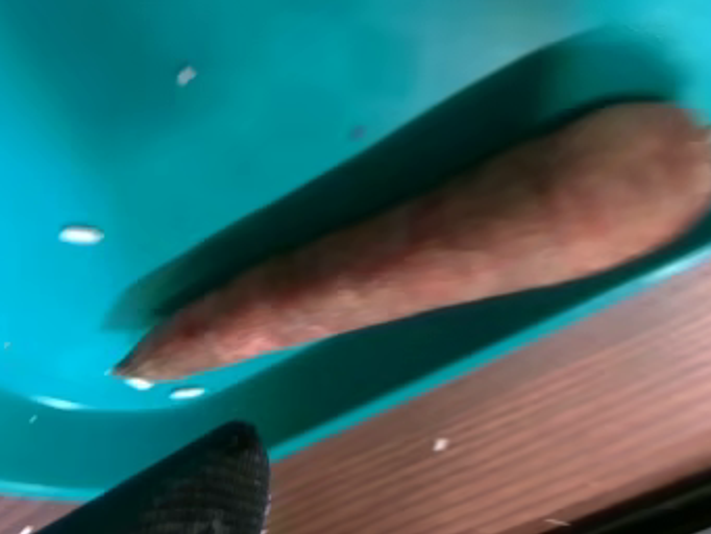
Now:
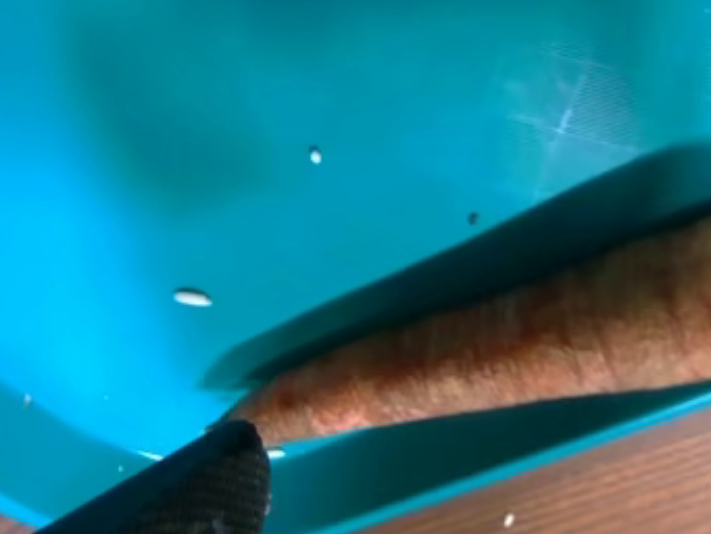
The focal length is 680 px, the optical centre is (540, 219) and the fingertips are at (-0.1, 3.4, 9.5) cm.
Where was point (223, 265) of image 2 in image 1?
[110, 197]
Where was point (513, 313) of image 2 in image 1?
[400, 223]
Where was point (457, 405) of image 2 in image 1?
[356, 318]
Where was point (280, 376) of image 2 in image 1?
[183, 308]
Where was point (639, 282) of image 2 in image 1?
[516, 182]
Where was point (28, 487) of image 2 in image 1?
out of view
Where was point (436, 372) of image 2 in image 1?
[331, 286]
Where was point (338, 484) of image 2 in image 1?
[253, 411]
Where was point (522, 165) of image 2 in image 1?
[400, 74]
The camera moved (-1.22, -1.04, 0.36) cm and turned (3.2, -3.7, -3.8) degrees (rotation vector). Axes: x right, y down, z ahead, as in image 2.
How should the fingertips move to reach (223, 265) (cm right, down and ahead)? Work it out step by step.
Same point in image 1: (110, 197)
Lens distortion: small
With the camera's turn undone = (110, 197) rotated by (-3.2, 3.7, 3.8) degrees = (171, 209)
Disparity in y = 209 − 265 = -56 px
Pixels from centre = 209 − 219 = -10 px
Depth = (focal length × move down − pixels from centre × move ahead) ÷ disparity = (680 × (-1.04) − (-10) × 0.36) ÷ (-56) = (-707.2 − (-3.6)) ÷ (-56) = -703.6 ÷ (-56) = 12.6 cm
Right of the camera = (x − centre x) × depth ÷ focal length = (223 − 540) × 12.6 ÷ 680 = -5.9 cm
Down from the camera = (y − centre y) × depth ÷ focal length = (265 − 219) × 12.6 ÷ 680 = 0.9 cm
From the fingertips = (right, down, depth) − fingertips = (-5.9, 0.9, 12.6) − (-0.1, 3.4, 9.5) = (-5.8, -2.5, 3.1) cm
Between the fingers? no
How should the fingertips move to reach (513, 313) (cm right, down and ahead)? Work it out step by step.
Same point in image 1: (400, 223)
Lens distortion: small
With the camera's turn undone = (400, 223) rotated by (-3.2, 3.7, 3.8) degrees = (444, 253)
Disparity in x = 444 − 513 = -69 px
Pixels from centre = 444 − 540 = -96 px
Depth = (focal length × move right − pixels from centre × move ahead) ÷ disparity = (680 × (-1.22) − (-96) × 0.36) ÷ (-69) = (-829.6 − (-34.56)) ÷ (-69) = -795.04 ÷ (-69) = 11.5 cm
Right of the camera = (x − centre x) × depth ÷ focal length = (513 − 540) × 11.5 ÷ 680 = -0.5 cm
Down from the camera = (y − centre y) × depth ÷ focal length = (313 − 219) × 11.5 ÷ 680 = 1.6 cm
From the fingertips = (right, down, depth) − fingertips = (-0.5, 1.6, 11.5) − (-0.1, 3.4, 9.5) = (-0.4, -1.8, 2.0) cm
Between the fingers? no
